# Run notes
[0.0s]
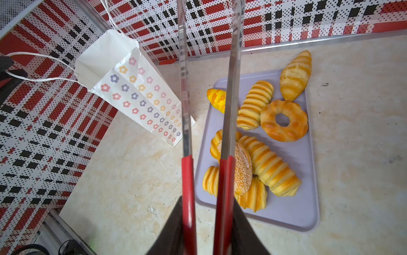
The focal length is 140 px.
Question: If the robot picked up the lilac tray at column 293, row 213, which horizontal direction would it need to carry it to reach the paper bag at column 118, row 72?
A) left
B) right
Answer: A) left

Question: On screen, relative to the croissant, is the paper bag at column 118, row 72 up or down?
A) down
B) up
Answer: B) up

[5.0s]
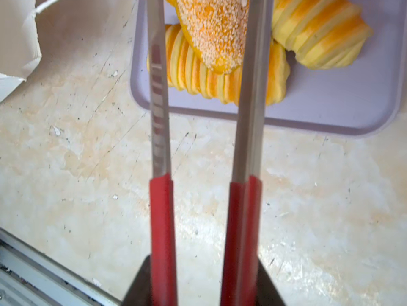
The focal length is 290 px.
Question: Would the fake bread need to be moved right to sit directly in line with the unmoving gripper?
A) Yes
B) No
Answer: B) No

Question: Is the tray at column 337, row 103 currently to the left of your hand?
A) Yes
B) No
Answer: B) No

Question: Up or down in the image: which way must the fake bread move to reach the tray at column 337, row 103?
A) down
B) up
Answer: A) down

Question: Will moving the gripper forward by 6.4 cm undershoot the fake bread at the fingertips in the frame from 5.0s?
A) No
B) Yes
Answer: B) Yes

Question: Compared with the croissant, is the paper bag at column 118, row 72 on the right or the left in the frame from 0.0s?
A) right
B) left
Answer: B) left

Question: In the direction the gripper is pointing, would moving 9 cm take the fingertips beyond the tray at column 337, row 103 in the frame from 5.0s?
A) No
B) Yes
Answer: A) No

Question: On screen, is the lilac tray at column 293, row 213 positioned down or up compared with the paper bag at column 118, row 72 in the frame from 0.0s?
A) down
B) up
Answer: A) down

